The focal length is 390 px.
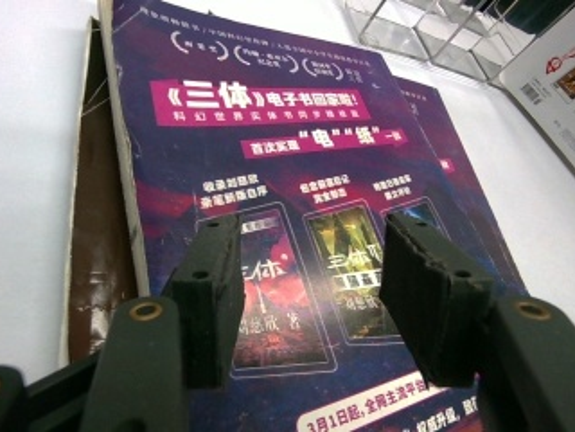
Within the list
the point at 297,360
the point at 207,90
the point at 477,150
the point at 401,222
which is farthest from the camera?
the point at 477,150

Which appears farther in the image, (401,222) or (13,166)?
(13,166)

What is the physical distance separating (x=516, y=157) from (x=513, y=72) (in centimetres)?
12.3

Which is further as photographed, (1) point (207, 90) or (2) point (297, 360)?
(1) point (207, 90)

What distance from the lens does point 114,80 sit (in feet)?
0.525

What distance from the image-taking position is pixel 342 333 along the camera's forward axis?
0.493ft

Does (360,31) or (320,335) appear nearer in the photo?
(320,335)

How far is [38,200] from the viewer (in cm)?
14.2

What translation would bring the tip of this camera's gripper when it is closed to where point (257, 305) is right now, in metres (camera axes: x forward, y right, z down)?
(0.029, -0.019, 0.026)

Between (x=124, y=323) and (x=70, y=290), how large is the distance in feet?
0.253

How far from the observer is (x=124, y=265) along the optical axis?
0.139 meters

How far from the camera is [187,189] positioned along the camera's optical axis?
0.150m

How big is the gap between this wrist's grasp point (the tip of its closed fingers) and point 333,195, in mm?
76

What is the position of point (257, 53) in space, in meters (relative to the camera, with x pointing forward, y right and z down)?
(0.212, -0.016, -0.089)

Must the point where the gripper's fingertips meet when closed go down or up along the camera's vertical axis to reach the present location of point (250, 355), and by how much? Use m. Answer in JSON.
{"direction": "down", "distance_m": 0.040}

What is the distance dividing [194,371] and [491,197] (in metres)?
0.276

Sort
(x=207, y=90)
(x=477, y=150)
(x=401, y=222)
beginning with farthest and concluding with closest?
(x=477, y=150)
(x=207, y=90)
(x=401, y=222)

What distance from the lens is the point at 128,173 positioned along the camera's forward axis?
0.143 meters

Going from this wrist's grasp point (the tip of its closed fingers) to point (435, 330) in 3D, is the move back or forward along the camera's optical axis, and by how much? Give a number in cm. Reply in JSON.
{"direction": "back", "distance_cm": 3.8}

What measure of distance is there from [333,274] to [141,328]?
0.109 metres

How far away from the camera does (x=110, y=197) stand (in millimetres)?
149

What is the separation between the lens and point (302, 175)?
7.20 inches

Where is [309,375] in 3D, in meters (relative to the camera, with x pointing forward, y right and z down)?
(0.136, 0.008, 0.056)

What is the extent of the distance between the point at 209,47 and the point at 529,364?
19.2 cm

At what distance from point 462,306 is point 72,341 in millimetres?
113

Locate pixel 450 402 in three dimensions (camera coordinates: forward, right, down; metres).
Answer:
(0.156, 0.065, 0.074)

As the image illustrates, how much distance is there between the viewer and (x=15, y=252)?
13.0 cm
